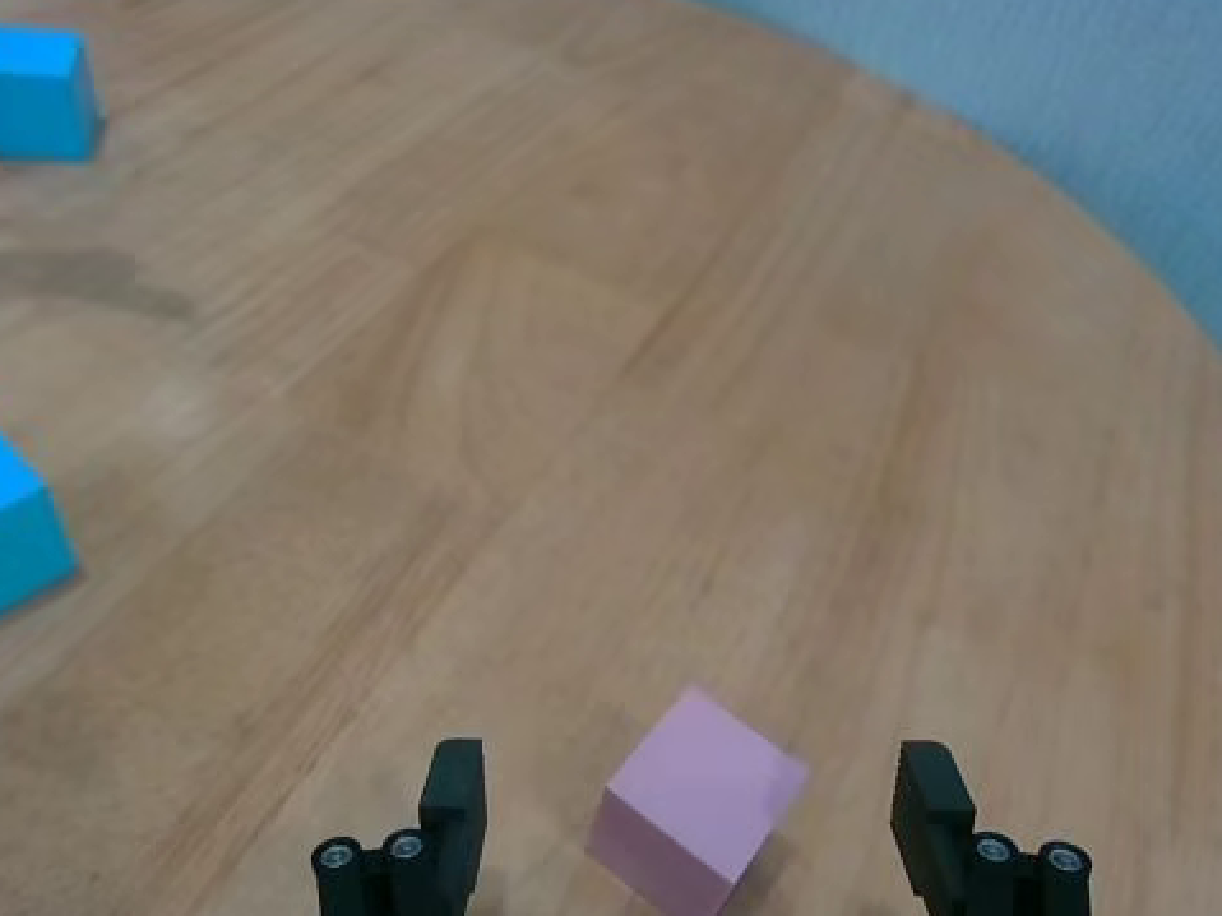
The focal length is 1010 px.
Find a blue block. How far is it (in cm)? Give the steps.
Position in the image: (26, 75)
Edge pixels: (33, 29), (33, 159)
Apparent span = 159 - 29 = 130 px
Real span: about 4.2 cm
Distance from the camera = focal length * real span / apparent span = 1010 * 4.2 / 130 = 32.6 cm
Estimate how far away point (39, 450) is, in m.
0.258
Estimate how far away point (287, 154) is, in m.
0.365
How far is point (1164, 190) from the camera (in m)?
0.439
